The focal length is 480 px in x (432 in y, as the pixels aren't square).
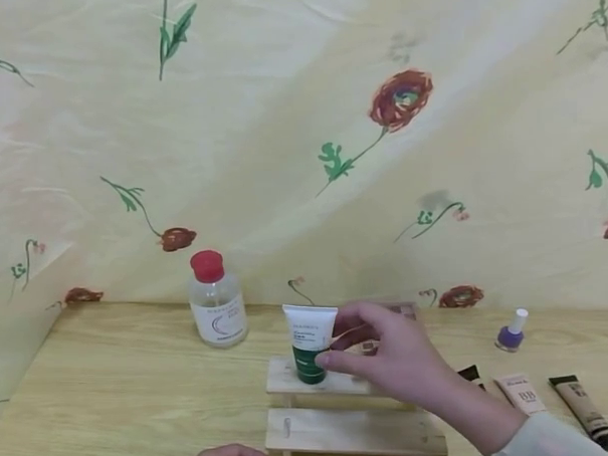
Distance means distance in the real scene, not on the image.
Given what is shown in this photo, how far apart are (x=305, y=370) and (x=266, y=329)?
0.250 meters

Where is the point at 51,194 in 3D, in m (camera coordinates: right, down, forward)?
(-0.339, -0.049, 0.637)

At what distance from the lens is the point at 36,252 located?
2.118ft

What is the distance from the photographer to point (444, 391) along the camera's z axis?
1.301 ft

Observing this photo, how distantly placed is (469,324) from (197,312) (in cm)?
42.0

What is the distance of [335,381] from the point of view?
529 millimetres

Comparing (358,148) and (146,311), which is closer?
(358,148)

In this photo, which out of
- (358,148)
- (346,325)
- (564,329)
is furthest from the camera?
(564,329)

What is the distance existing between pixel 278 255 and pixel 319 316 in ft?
0.827

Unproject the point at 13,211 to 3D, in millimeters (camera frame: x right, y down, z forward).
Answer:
(-367, -23, 595)

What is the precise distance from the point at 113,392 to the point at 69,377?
81mm

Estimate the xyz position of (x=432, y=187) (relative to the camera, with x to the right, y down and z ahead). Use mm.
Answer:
(162, -55, 616)

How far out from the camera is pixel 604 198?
61.8 centimetres

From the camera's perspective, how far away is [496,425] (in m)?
0.379

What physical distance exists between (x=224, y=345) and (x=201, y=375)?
2.39 inches

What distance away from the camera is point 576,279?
0.725 metres

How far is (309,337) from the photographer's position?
1.572 ft

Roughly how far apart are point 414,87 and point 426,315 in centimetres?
39.5

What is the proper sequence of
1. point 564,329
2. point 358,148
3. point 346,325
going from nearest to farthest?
point 346,325 < point 358,148 < point 564,329

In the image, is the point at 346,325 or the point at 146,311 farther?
the point at 146,311

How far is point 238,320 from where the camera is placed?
2.291 feet

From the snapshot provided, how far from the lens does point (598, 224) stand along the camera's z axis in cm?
64.1
